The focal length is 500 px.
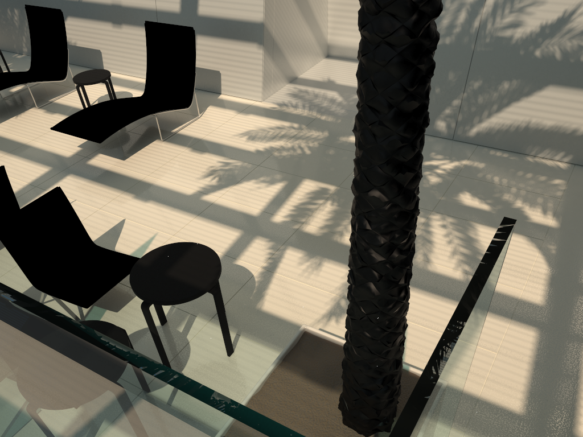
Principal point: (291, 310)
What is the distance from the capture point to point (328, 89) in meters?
7.81

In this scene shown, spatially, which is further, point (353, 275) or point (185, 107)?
point (185, 107)

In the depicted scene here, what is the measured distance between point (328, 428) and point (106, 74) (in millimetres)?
6859

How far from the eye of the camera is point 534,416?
11.5 ft

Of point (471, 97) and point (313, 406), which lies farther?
point (471, 97)

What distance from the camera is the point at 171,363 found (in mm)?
4063

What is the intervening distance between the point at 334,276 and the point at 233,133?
3.34m

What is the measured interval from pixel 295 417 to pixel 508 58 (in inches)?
201

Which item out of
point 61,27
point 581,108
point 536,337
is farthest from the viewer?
point 61,27

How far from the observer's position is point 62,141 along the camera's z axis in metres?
7.08

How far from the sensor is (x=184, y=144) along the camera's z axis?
267 inches

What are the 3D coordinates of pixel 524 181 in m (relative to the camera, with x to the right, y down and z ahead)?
(2.64, -1.47, 5.63)

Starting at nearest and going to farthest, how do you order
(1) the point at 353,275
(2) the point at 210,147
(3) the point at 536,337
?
(1) the point at 353,275 < (3) the point at 536,337 < (2) the point at 210,147

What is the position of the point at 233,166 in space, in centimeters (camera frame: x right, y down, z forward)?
(-74, -183, 628)

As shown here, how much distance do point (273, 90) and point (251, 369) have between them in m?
5.45

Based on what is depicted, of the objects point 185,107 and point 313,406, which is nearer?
point 313,406

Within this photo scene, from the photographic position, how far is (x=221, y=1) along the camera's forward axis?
7.19 m

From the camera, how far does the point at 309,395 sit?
119 inches

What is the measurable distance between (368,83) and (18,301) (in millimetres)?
1241

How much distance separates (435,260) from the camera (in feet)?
15.7

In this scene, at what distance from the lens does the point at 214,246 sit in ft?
16.8

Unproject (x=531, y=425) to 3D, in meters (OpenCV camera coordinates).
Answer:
(1.68, 0.80, 3.47)

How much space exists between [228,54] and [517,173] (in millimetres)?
4604
